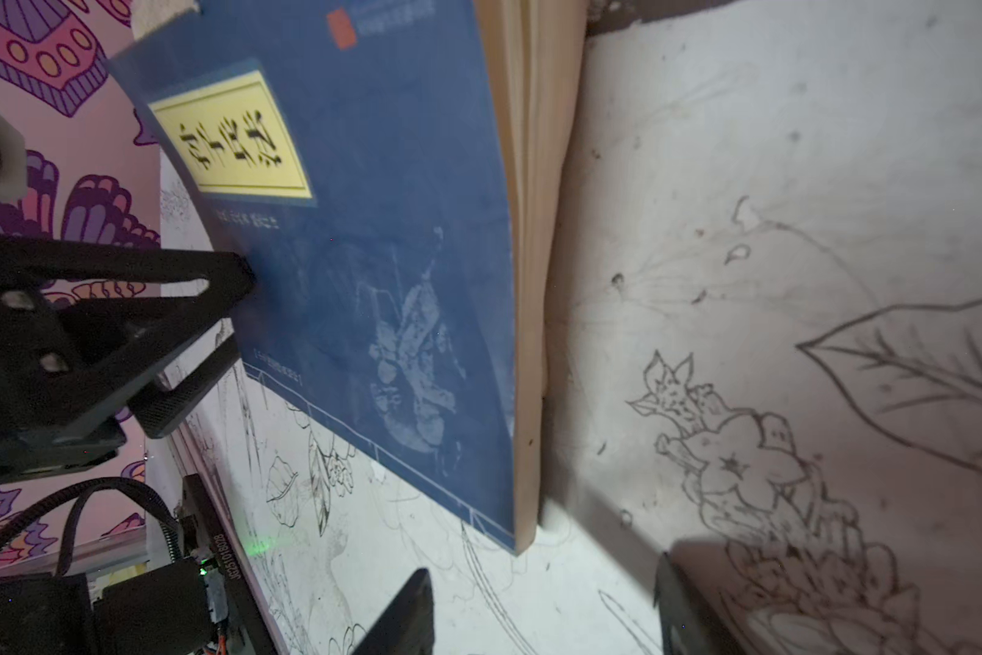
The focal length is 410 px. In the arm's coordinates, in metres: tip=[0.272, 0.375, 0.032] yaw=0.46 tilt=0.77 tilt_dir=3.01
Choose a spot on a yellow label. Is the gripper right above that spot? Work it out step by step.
Yellow label: pixel (222, 123)
Where the gripper would land: (588, 553)
Offset right in the image ≈ -0.106 m
Offset up in the image ≈ 0.117 m
Image right, in the arm's axes = (cos(yaw), sin(yaw)) = (cos(0.46), sin(0.46)) = (0.896, 0.444)
Image up, in the arm's axes = (-sin(yaw), cos(yaw)) = (-0.444, 0.896)
Move = offset right × image right + offset up × image up = -0.106 × (0.896, 0.444) + 0.117 × (-0.444, 0.896) = (-0.147, 0.058) m
New position = tip + move = (0.272, 0.375) + (-0.147, 0.058) = (0.125, 0.433) m
Length of the move = √((-0.147)² + 0.058²) = 0.158 m
Lined up (within 0.02 m)? 0.158 ≥ 0.02, so no
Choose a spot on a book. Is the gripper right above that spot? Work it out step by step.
Book: pixel (361, 130)
Where the gripper would land: (588, 553)
Offset right in the image ≈ -0.037 m
Offset up in the image ≈ 0.100 m
Image right, in the arm's axes = (cos(yaw), sin(yaw)) = (cos(0.46), sin(0.46)) = (0.896, 0.444)
Image up, in the arm's axes = (-sin(yaw), cos(yaw)) = (-0.444, 0.896)
Move = offset right × image right + offset up × image up = -0.037 × (0.896, 0.444) + 0.100 × (-0.444, 0.896) = (-0.078, 0.073) m
New position = tip + move = (0.272, 0.375) + (-0.078, 0.073) = (0.194, 0.448) m
Length of the move = √((-0.078)² + 0.073²) = 0.107 m
Lined up (within 0.02 m)? 0.107 ≥ 0.02, so no
